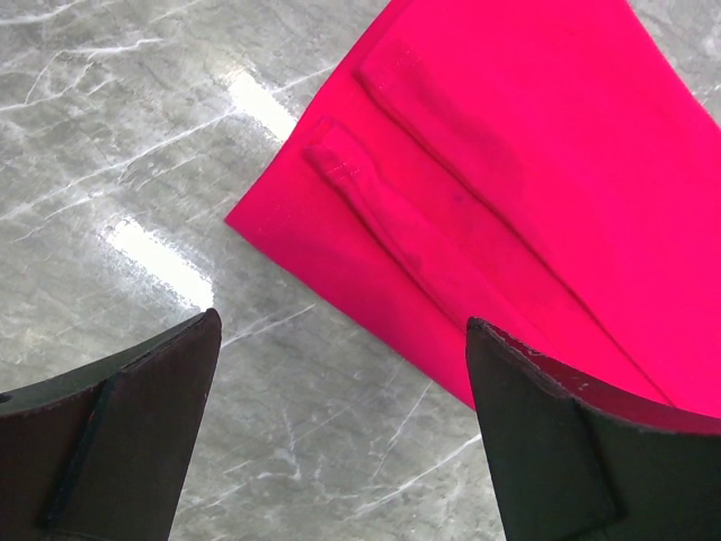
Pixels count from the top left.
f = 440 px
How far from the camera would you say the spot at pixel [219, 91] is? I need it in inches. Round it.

8 in

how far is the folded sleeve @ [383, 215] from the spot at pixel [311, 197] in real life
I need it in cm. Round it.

4 cm

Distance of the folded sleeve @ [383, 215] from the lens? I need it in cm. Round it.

24 cm

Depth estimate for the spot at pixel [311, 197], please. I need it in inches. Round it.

9 in

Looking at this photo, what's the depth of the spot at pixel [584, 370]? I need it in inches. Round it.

11 in

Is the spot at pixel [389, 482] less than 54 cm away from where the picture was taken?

Yes

